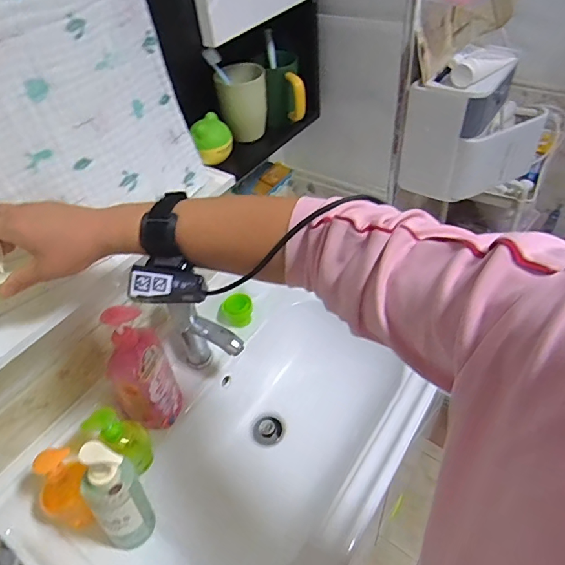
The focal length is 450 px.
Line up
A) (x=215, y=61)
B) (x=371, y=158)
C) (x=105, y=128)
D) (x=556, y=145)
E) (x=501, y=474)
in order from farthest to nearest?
(x=556, y=145)
(x=371, y=158)
(x=215, y=61)
(x=105, y=128)
(x=501, y=474)

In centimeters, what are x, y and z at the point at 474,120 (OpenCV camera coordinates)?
(31.5, -26.5, 73.4)

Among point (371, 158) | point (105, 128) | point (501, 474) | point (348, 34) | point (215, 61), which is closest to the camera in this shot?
point (501, 474)

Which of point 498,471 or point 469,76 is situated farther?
point 469,76

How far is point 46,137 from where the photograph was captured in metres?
0.490

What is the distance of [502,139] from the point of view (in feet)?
2.475

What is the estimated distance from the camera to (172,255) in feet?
1.393

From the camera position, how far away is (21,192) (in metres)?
0.501

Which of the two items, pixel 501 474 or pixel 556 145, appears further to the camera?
pixel 556 145

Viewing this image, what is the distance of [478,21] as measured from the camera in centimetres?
77.7

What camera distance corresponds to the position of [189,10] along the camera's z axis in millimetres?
539

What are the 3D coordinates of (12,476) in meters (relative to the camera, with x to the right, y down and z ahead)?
(-0.408, 0.292, 0.690)

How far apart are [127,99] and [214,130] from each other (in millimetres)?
158

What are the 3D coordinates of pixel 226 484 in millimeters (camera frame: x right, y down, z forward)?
(-108, 388, 881)

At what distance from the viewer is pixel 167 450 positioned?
2.827 ft

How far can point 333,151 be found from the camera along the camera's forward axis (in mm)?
900

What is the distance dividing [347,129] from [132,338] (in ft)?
1.760

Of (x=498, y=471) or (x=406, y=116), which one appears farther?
(x=406, y=116)

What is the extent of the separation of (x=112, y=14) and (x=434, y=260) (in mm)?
464

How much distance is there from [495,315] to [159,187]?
48.4 centimetres

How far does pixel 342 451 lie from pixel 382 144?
0.614 metres

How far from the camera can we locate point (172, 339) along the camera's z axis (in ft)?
2.792

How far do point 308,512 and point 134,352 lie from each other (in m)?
0.485
